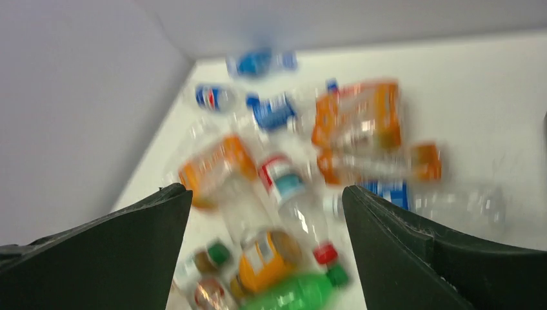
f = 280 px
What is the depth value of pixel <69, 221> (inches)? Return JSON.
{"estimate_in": 26.5}

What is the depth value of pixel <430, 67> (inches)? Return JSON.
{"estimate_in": 19.3}

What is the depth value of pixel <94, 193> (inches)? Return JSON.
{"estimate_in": 28.0}

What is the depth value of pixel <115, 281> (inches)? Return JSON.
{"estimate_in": 3.1}

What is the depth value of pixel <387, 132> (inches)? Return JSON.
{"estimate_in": 16.0}

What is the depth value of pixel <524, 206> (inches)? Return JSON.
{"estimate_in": 13.2}

